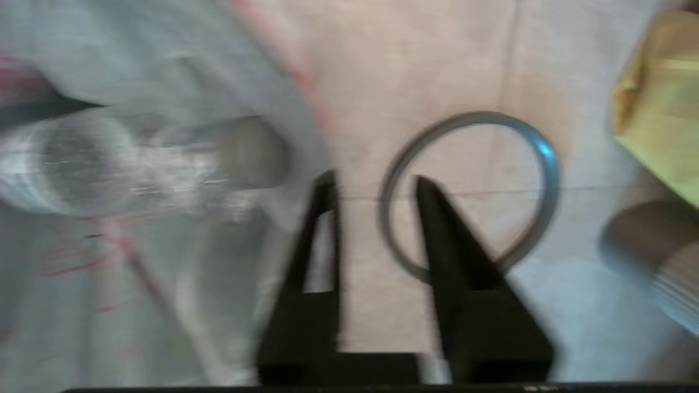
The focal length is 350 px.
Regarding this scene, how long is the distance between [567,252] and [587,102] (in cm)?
24.0

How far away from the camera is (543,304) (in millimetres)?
602

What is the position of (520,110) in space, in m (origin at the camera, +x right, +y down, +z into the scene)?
(0.219, -0.114, 0.450)

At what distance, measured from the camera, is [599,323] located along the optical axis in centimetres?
64.4

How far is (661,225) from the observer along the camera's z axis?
495 mm

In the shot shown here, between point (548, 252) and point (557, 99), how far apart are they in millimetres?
243

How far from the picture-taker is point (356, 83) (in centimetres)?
40.4

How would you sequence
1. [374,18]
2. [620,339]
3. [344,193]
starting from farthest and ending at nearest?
[620,339] → [344,193] → [374,18]

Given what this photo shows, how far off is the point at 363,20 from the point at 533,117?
0.255 metres

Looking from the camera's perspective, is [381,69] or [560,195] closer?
[381,69]

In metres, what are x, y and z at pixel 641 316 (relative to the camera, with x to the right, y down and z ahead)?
(0.549, 0.221, 0.654)

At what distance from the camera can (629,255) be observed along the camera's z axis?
1.660ft

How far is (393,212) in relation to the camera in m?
0.488

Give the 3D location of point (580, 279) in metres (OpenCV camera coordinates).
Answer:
(0.391, 0.137, 0.591)

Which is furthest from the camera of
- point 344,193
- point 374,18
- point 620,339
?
point 620,339

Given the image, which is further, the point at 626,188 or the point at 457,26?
the point at 626,188

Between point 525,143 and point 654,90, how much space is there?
14.8cm

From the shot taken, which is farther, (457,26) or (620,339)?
(620,339)

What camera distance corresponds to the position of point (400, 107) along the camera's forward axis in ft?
1.392

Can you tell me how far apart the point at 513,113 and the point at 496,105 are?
0.029m

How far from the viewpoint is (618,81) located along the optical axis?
0.453 m

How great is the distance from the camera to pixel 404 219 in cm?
49.5

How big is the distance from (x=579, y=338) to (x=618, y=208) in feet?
0.886
